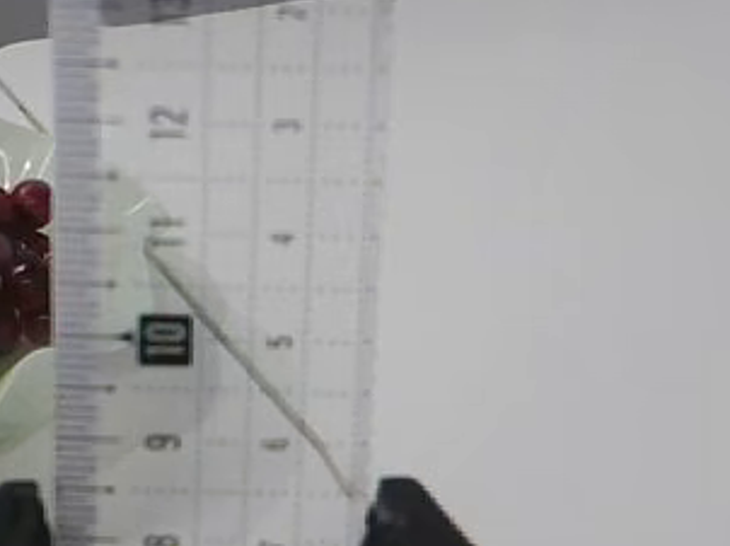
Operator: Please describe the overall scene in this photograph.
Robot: A transparent ruler with printed numbers stands across the left half of the view, with a thin, pale, stick-like line visible across it. Dark red, round, shiny objects resembling berries or grapes appear at the left edge beside pale, translucent shapes. The right side is a plain light grey surface, and dark gripper tips are visible along the bottom.
Operator: Is the surface at column 615, row 291 nearer the camera than the ruler at pixel column 221, row 339, or is it the reverse?
Robot: The ruler at pixel column 221, row 339.
Operator: From the viewpoint of this shot, is the surface at column 634, row 109 under 1000 millimeters away?
Robot: Yes.
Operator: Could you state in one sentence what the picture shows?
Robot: The picture shows a close view of a see-through ruler against a light surface, with a cluster of dark red round objects partly visible at the left and black gripper tips below.
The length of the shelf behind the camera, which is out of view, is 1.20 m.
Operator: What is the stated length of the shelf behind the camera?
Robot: 1.20 m
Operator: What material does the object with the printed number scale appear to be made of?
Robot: It appears to be made of clear plastic.
